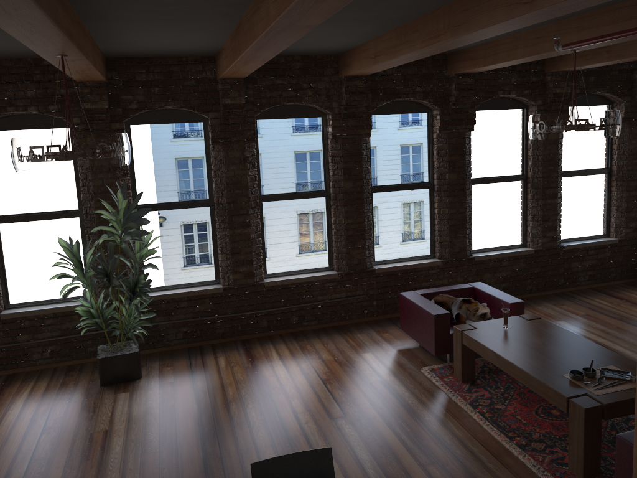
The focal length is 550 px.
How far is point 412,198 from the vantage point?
740 cm

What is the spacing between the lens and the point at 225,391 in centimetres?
543

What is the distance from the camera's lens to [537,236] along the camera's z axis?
7.87m

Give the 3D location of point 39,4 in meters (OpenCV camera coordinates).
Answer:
(-1.30, -0.97, 2.56)

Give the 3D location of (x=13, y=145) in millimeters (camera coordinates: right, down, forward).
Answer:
(-2089, -468, 3780)

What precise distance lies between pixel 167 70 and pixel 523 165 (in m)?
4.98

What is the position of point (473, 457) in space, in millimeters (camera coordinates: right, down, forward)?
(1168, 1845, 4165)

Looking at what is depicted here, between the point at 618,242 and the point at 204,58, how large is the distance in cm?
647

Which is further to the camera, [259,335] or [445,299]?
[259,335]

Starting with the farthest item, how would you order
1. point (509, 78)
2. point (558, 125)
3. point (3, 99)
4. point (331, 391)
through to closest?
point (509, 78) > point (3, 99) > point (331, 391) > point (558, 125)

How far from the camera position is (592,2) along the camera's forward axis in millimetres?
3037

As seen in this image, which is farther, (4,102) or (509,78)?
(509,78)

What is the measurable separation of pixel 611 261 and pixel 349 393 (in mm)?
5155

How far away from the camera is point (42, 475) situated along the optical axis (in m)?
4.21

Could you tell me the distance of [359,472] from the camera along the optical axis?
4053 millimetres

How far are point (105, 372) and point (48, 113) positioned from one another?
2.79m

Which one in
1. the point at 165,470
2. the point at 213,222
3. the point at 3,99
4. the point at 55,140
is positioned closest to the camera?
the point at 55,140

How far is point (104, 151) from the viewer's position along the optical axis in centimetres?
384

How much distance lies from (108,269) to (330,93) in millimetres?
3243

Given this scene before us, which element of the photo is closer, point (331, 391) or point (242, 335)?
point (331, 391)

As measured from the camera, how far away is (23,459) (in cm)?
443

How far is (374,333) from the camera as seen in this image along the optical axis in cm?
679

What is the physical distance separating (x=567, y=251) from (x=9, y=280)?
7.31 m
